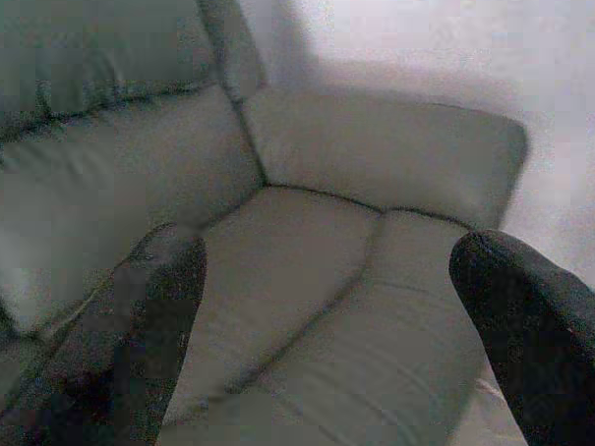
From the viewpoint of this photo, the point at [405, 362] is 20.6 inches away.
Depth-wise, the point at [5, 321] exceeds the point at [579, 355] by 22.6 inches.
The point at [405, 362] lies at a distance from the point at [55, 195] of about 22.9 inches.
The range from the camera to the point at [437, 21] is 41.6 inches.
